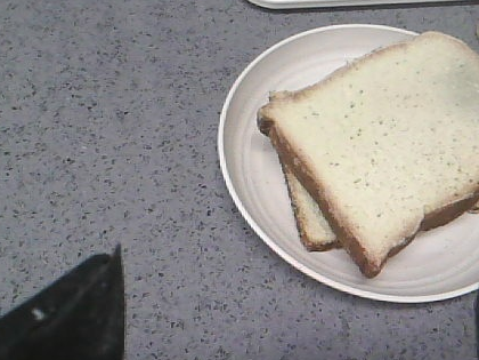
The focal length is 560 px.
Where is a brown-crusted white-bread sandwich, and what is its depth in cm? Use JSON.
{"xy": [397, 142], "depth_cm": 30.5}
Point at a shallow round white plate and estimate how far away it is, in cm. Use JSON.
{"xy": [440, 266], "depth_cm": 31.7}
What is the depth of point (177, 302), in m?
0.294
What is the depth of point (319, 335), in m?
0.293
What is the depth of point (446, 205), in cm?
29.0
